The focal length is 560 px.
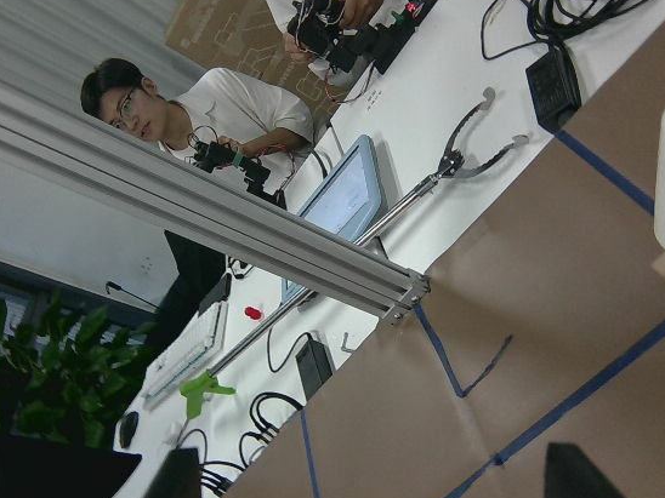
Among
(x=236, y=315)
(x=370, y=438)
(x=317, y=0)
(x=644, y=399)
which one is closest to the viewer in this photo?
(x=644, y=399)

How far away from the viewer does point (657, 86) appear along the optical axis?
50.4cm

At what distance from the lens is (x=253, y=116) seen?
1595mm

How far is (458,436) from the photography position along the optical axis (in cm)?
53.6

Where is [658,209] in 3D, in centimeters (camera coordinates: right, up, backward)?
(18.9, 2.3, -32.9)

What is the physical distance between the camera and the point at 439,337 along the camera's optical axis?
60.6 cm

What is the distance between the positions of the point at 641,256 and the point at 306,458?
471mm

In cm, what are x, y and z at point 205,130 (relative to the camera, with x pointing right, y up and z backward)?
(-35.1, 33.0, -156.5)

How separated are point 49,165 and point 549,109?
0.541 meters

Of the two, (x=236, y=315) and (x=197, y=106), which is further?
(x=197, y=106)

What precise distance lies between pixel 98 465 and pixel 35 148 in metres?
0.751

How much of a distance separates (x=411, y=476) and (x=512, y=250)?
0.816 feet

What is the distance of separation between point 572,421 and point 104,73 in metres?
1.364

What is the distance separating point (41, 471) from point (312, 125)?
104.7cm

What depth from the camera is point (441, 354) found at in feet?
1.950

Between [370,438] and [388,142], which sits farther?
[388,142]

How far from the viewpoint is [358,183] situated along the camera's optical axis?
0.979 meters

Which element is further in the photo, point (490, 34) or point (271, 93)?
point (271, 93)

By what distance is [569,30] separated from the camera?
2.368ft

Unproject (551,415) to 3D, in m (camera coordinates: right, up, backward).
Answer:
(0.181, -0.137, -0.466)

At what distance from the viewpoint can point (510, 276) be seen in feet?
1.827

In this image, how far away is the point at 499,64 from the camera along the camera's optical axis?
836 mm

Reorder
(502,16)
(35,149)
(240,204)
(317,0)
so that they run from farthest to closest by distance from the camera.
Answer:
(317,0) > (502,16) > (240,204) > (35,149)
